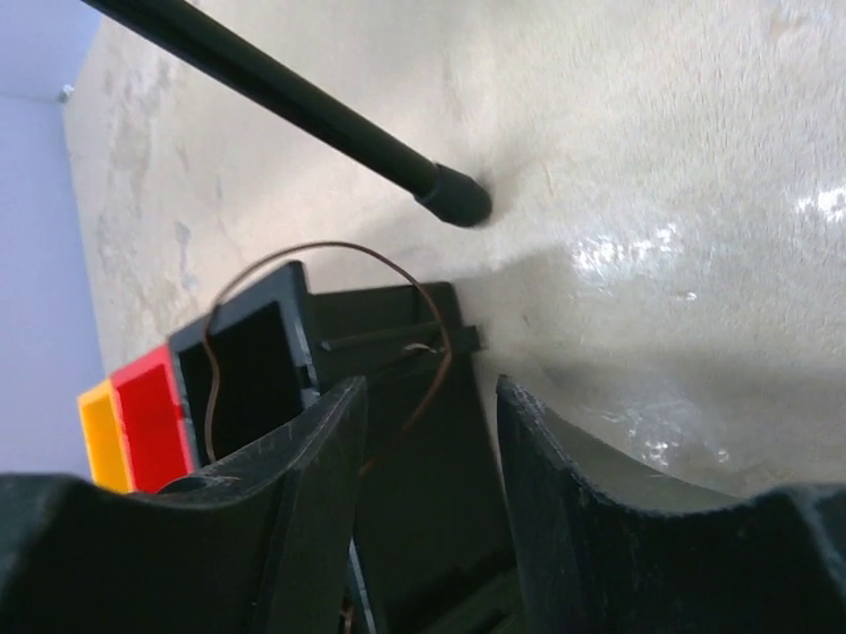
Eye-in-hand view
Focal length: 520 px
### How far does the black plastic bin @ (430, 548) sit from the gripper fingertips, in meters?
0.060 meters.

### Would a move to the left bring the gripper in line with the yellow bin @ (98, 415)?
Yes.

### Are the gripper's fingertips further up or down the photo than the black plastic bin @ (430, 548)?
Up.

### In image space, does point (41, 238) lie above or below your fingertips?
Above.

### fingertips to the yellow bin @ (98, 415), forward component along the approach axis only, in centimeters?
12.4 centimeters.

